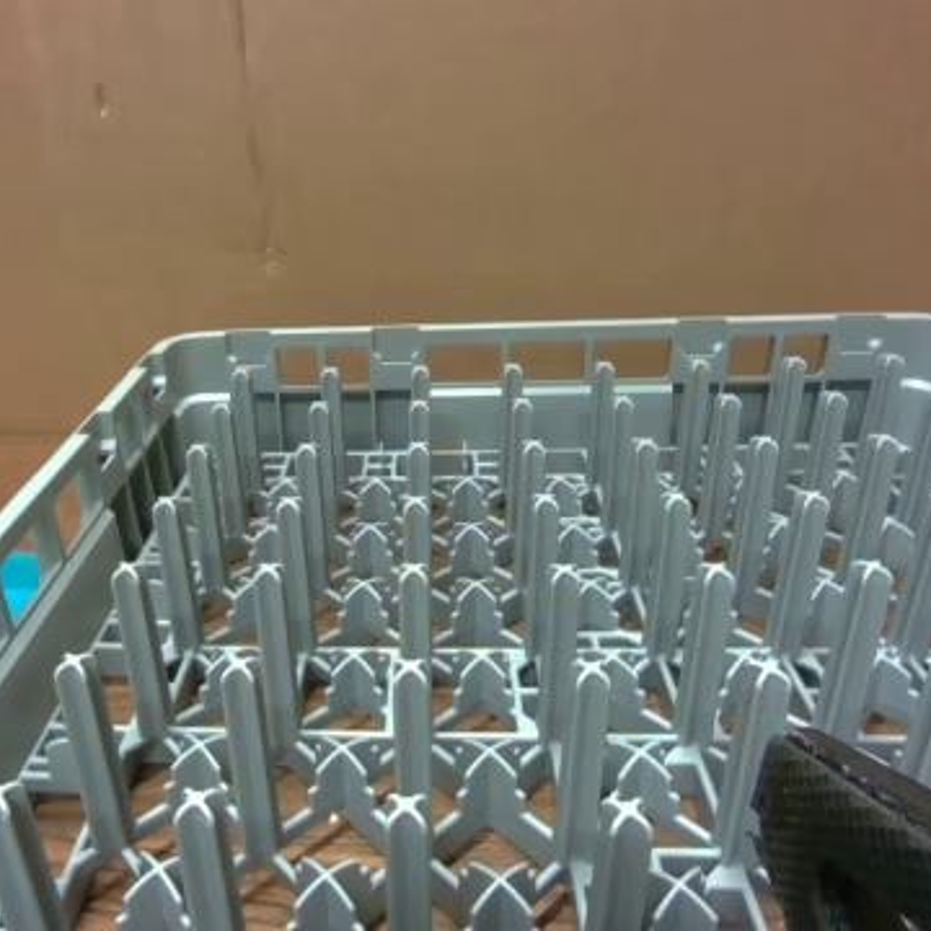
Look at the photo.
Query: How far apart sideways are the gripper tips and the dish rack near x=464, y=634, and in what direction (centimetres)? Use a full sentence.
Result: To line the gripper up with the dish rack near x=464, y=634, it needs to move 4.5 cm to the right.
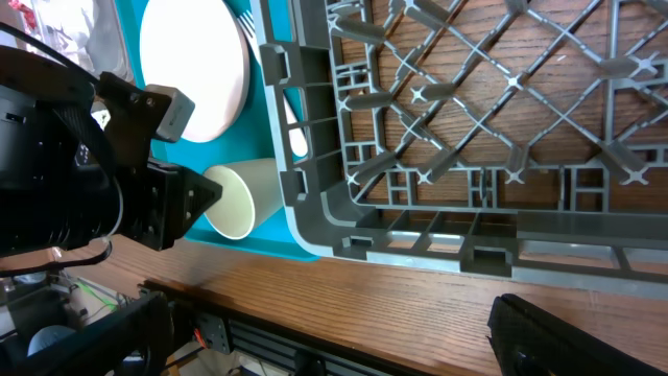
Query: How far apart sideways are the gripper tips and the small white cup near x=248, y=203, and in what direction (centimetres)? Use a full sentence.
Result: To line the gripper up with the small white cup near x=248, y=203, it needs to move 7.8 cm to the left.
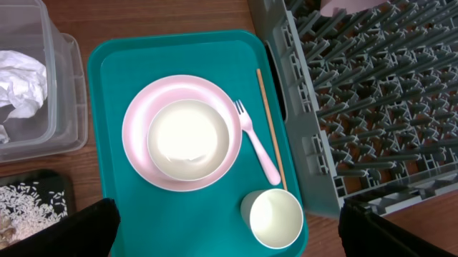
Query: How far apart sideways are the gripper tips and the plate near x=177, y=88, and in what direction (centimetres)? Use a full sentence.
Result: To line the gripper up with the plate near x=177, y=88, it needs to move 8.8 cm to the left.
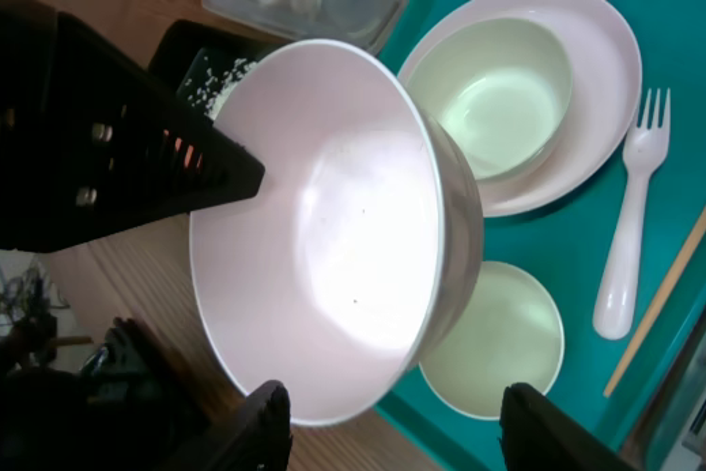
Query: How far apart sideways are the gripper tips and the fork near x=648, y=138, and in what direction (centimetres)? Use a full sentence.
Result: To line the gripper up with the fork near x=648, y=138, it needs to move 15.9 cm to the right.
